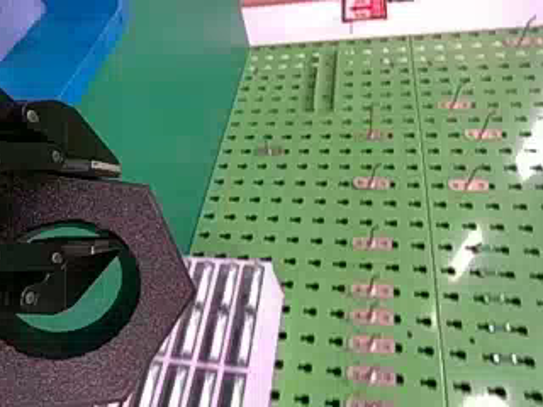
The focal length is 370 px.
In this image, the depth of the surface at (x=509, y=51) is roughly 0.989 m.
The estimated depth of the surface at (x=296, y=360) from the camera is 0.634 m.
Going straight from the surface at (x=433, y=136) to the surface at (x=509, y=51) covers 0.378 m.
